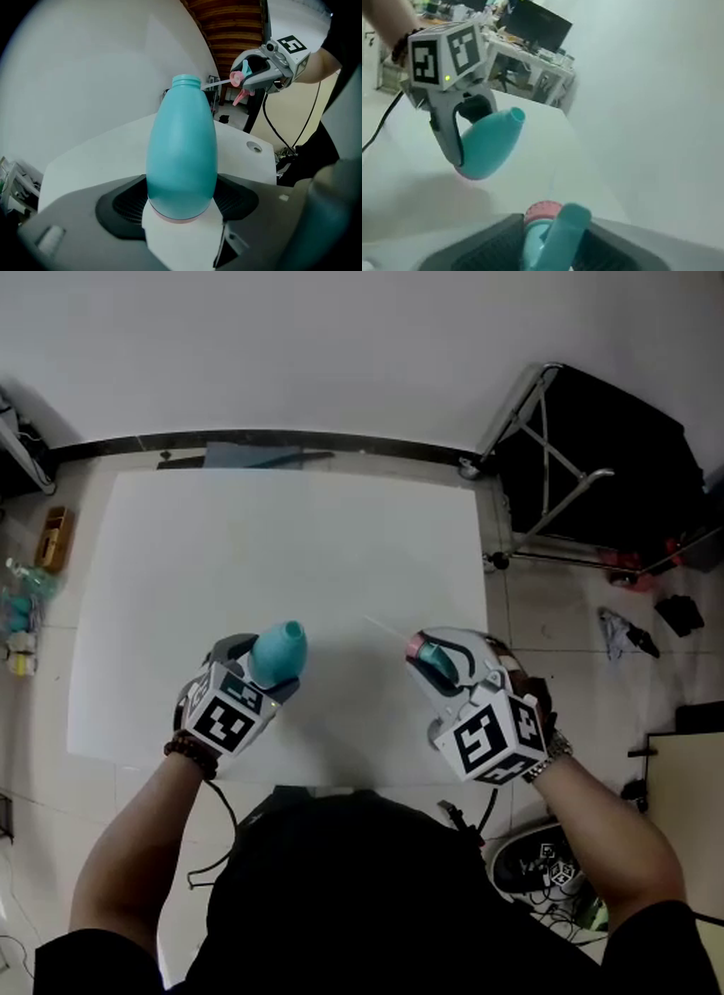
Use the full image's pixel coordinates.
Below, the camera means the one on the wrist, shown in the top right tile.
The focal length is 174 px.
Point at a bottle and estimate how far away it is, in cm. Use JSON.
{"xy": [490, 142], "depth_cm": 23.4}
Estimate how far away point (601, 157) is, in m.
1.405
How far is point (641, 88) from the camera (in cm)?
118.5
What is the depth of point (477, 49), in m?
0.218
